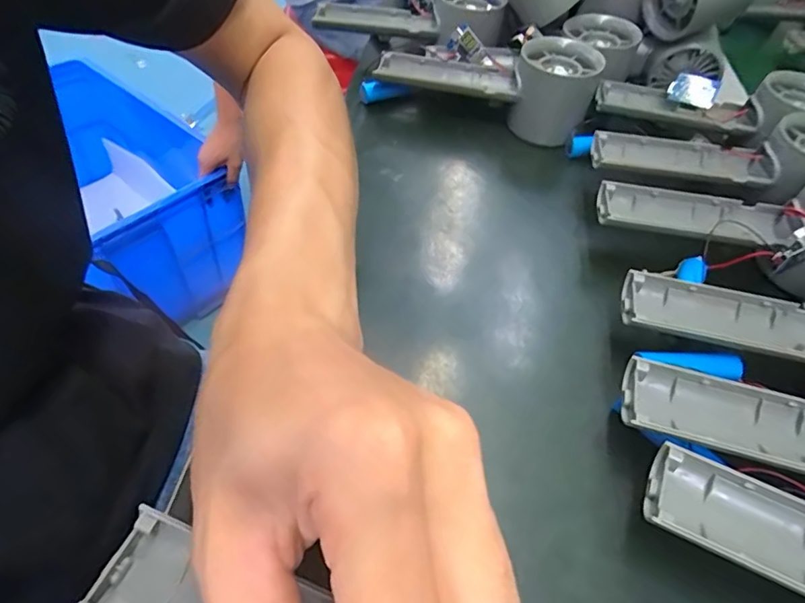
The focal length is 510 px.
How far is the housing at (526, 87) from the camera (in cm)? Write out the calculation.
Endpoints: (386, 52), (574, 131)
Actual span ≈ 15.5 cm
Apparent span = √((574 - 386)² + (131 - 52)²) = 204 px
Depth = focal length × actual span / apparent span = 510 × 15.5 / 204 = 38.8 cm
